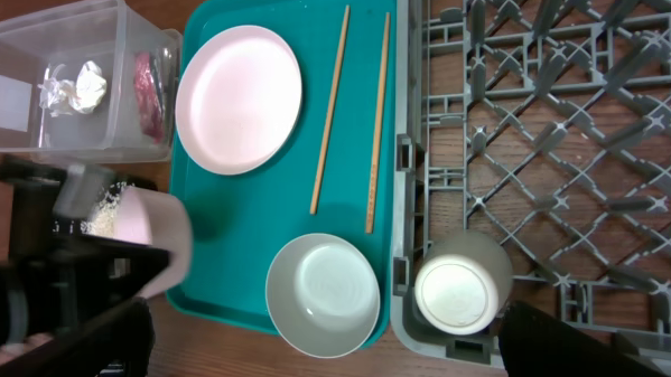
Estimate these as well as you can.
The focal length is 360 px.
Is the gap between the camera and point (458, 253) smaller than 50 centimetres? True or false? true
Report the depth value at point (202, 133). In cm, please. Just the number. 47.0
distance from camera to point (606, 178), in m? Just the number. 0.312
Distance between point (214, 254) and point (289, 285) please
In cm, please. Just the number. 12.5
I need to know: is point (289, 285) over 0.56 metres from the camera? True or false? false
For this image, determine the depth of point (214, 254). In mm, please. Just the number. 457
